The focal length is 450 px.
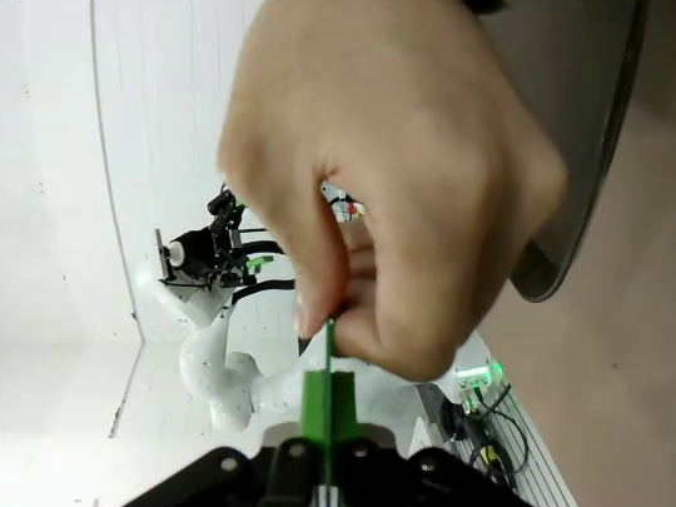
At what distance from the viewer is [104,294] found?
3.48m

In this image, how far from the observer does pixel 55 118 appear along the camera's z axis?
271.3cm

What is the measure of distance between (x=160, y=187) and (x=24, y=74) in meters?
1.41

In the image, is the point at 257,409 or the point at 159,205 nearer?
the point at 257,409

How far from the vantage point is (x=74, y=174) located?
295.0 cm

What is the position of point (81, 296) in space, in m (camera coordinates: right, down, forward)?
(-2.218, 0.348, 3.437)

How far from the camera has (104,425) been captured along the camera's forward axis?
2.91 metres

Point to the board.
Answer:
(328, 389)

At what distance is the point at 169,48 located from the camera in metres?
2.69

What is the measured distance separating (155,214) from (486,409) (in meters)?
2.99

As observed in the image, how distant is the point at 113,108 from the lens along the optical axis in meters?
2.80

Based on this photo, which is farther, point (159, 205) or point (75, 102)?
point (159, 205)

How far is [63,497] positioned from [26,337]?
1.86 m

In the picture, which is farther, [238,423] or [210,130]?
[210,130]

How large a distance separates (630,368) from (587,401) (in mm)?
89

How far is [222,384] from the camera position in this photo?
1011mm

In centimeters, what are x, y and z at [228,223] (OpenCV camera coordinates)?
(-17.1, -4.8, 68.8)

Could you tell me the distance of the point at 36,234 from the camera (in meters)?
3.08
